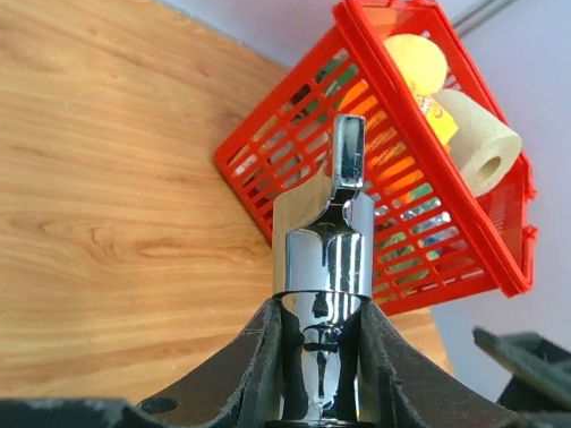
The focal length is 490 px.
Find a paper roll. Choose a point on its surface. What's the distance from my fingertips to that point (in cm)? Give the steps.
Where the fingertips would meet: at (321, 309), depth ≈ 14.9 cm
Paper roll: at (485, 142), depth ≈ 57.0 cm
Ahead = object depth − fingertip depth = 57.0 − 14.9 = 42.1 cm
Right of the fingertips ≈ 18.7 cm
Down from the fingertips ≈ -14.5 cm
Total distance = √(ahead² + right² + down²) = √(42.1² + 18.7² + (-14.5)²) = 48.3 cm
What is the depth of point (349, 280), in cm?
12.6
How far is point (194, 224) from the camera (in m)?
0.50
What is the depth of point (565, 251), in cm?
79.2
